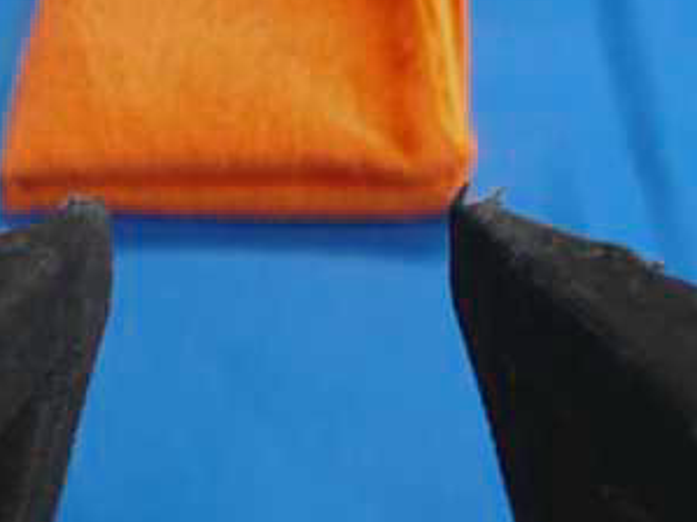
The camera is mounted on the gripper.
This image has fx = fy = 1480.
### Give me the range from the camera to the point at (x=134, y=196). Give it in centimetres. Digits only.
43.9

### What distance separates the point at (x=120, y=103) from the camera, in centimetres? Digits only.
44.7

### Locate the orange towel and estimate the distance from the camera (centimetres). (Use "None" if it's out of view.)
(x=243, y=73), 45.4 centimetres

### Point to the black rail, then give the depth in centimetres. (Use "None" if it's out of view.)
None

